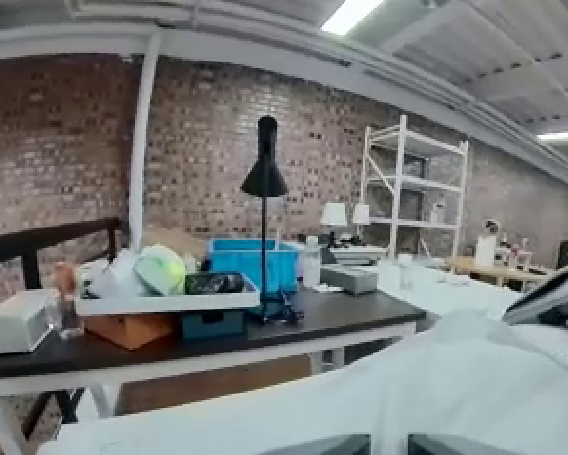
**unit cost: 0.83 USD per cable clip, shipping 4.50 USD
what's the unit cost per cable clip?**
0.83 USD per clip

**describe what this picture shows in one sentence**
A workshop-like room with a dark-topped table holding a lamp, a tray of assorted items and some bins, with white-covered surfaces in front and a shelving rack further back.

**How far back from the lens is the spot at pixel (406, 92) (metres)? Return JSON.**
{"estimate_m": 3.28}

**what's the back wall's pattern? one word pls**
Brick

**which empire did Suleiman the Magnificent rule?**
Suleiman the Magnificent ruled the Ottoman Empire.

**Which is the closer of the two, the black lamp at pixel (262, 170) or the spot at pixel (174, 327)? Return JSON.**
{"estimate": "spot at pixel (174, 327)"}

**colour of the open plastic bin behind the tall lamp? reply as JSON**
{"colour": "blue"}

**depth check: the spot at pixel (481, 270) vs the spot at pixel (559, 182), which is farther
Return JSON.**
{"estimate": "spot at pixel (559, 182)"}

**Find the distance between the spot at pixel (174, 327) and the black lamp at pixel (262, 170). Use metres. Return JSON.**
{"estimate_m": 0.44}

